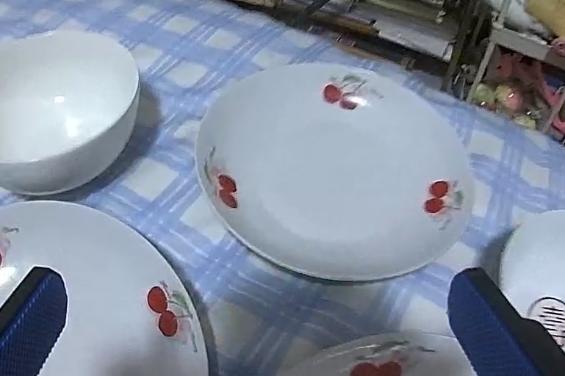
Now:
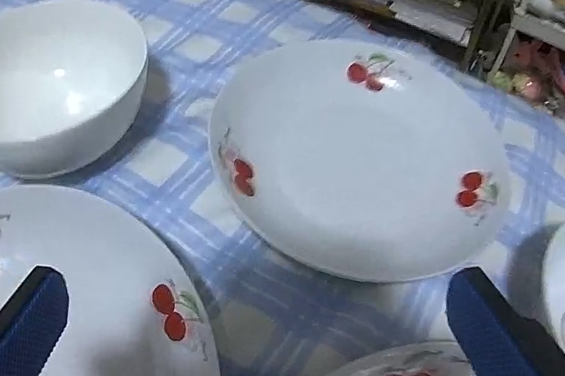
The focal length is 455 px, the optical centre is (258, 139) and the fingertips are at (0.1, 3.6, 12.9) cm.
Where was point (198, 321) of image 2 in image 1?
[189, 317]
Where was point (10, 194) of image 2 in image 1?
[17, 210]
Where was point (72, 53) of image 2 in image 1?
[70, 81]
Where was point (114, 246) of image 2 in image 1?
[112, 252]
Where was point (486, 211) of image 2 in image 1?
[451, 215]
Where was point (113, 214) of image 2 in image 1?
[111, 225]
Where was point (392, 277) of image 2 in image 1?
[364, 277]
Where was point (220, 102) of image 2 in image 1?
[205, 124]
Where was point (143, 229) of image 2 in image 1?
[138, 238]
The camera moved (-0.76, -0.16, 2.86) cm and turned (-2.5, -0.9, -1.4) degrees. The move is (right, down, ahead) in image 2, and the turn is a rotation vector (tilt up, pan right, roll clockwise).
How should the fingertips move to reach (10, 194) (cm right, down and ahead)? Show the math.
Match in image 1: (17, 210)
Lens distortion: too large to triangulate
Depth by eye ≈ 22.1 cm
Right of the camera ≈ -13.6 cm
Down from the camera ≈ 3.0 cm
Offset = (right, down, depth) - fingertips = (-13.6, 3.0, 22.1) - (0.1, 3.6, 12.9) = (-13.7, -0.6, 9.2) cm
Between the fingers? no
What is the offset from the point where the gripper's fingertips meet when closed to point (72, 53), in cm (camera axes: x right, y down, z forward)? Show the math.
Match in image 1: (70, 81)
Lens distortion: too large to triangulate
Depth by eye ≈ 29.3 cm
Right of the camera ≈ -12.9 cm
Down from the camera ≈ -5.9 cm
Offset = (right, down, depth) - fingertips = (-12.9, -5.9, 29.3) - (0.1, 3.6, 12.9) = (-13.0, -9.5, 16.4) cm
Between the fingers? no
